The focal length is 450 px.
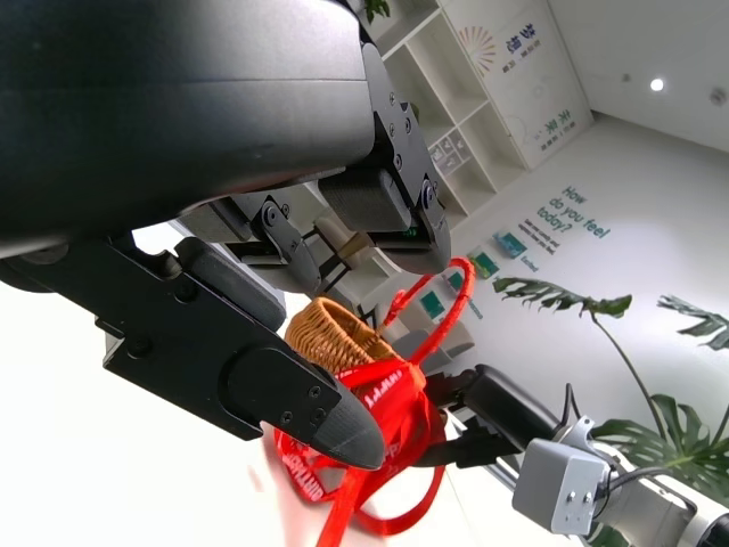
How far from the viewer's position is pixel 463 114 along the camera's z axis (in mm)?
4016

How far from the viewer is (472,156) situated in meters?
4.25

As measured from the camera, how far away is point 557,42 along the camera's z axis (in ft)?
12.27

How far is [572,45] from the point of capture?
3672 mm

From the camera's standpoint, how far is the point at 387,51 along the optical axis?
3651mm

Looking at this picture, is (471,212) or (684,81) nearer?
(684,81)

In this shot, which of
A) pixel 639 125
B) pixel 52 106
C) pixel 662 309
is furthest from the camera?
pixel 639 125

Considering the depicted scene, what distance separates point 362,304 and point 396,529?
12.997 ft

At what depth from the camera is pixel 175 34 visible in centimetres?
6.1

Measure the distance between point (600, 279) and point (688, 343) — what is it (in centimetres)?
68.9

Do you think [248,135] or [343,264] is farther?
[343,264]

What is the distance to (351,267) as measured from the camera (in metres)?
3.65

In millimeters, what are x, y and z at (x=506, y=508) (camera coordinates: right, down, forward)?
(244, 423, 806)

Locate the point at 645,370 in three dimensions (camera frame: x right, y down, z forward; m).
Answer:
(1.589, 0.564, 2.591)

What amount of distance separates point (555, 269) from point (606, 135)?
1429 mm

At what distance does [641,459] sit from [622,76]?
3.11 m

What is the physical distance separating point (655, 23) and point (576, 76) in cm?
108.0

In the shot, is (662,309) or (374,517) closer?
(374,517)

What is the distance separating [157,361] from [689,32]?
11.668 feet

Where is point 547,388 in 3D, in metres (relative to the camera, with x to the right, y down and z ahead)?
(1.122, 0.728, 2.858)

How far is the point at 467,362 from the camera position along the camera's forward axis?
10.931ft

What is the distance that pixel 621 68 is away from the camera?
11.095ft

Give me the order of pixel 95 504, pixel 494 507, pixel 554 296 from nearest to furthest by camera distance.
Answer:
1. pixel 95 504
2. pixel 494 507
3. pixel 554 296
